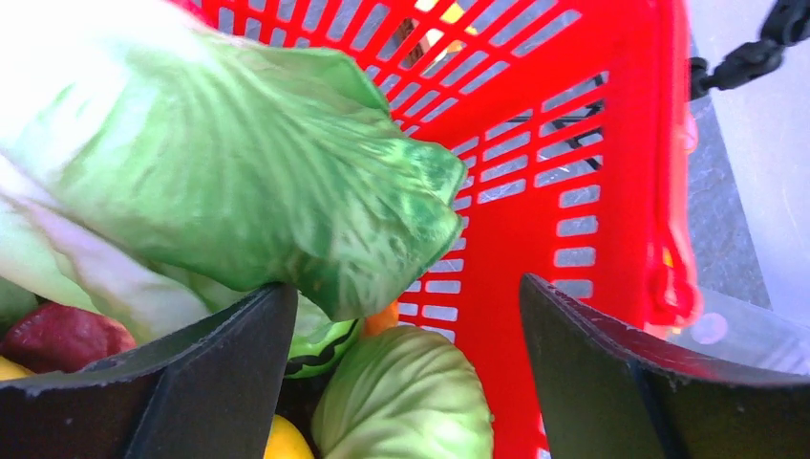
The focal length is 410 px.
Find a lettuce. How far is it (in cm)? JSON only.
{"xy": [403, 408], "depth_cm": 18.1}
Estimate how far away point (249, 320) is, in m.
0.105
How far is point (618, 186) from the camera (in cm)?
18.9
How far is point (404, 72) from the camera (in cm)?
26.2
